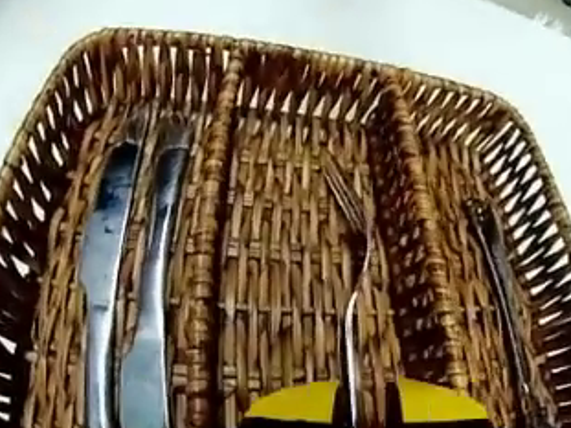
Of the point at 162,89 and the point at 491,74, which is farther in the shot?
the point at 491,74

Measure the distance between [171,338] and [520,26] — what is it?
0.529 m

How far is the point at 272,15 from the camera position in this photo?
0.292 m

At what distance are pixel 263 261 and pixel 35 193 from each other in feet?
0.359

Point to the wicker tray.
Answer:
[28, 239]

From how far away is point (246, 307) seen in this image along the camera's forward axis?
0.158 m

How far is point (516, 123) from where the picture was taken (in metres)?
0.193

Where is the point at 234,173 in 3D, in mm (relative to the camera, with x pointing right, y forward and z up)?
(-26, 193, 20)

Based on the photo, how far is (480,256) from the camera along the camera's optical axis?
0.616 feet

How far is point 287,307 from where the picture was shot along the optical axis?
160 millimetres

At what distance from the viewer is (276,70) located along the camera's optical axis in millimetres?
193

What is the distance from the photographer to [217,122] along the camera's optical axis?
0.507ft

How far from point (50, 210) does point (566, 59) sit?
573 millimetres

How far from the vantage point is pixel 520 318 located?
167 mm

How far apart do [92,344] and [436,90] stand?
21.3 centimetres

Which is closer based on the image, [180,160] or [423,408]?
[423,408]

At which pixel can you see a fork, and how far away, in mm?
[351,327], 157 mm

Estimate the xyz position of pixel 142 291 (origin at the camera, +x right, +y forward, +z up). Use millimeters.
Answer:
(-61, 152, -32)

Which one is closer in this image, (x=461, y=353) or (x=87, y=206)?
(x=461, y=353)
